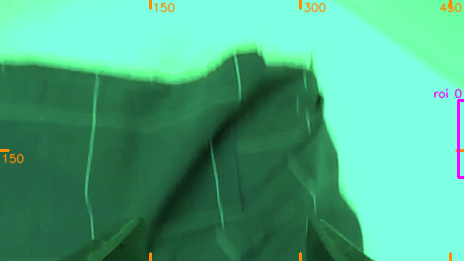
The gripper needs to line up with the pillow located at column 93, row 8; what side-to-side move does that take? left by 12.3 centimetres
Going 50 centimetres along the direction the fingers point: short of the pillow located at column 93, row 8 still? no
